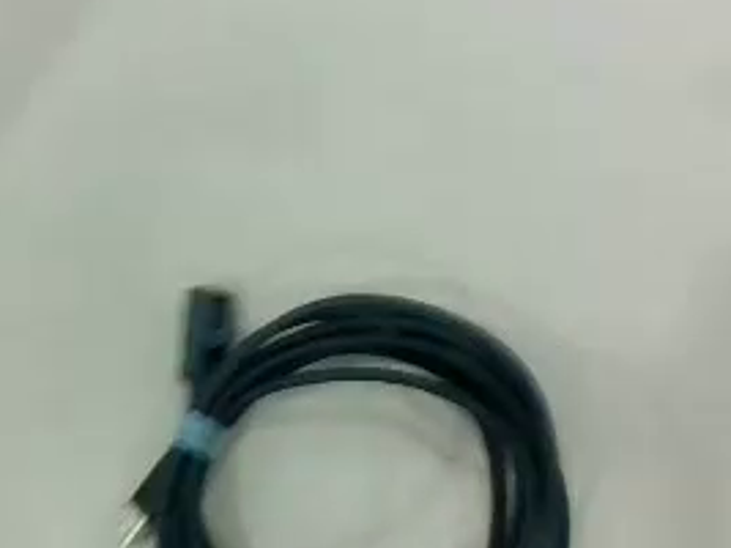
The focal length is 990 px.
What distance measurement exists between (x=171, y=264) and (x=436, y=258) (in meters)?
0.09

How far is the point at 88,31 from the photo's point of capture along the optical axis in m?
0.36

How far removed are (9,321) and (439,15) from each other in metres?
0.19

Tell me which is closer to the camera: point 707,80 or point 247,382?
point 247,382

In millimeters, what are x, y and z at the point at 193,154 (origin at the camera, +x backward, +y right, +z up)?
(-349, -60, 43)

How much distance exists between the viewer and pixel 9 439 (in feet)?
1.10

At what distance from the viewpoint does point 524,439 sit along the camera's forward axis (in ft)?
1.02

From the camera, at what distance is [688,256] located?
0.33 m

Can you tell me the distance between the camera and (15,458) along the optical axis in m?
0.33

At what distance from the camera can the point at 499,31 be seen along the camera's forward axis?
35.0cm

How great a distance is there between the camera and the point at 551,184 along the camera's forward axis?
0.34 m

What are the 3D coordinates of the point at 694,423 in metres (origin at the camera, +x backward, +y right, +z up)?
(-0.322, 0.112, -0.048)

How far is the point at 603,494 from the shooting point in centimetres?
32.0

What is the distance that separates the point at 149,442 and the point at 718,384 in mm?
196

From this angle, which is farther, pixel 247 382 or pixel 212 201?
pixel 212 201

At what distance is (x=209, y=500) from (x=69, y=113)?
5.93 inches

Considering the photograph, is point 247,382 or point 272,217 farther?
point 272,217

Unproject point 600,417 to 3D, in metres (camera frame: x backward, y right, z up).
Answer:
(-0.324, 0.079, -0.046)

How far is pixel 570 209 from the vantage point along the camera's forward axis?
0.34 meters

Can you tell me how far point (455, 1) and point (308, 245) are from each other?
4.13 inches

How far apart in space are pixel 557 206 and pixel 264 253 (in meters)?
0.10
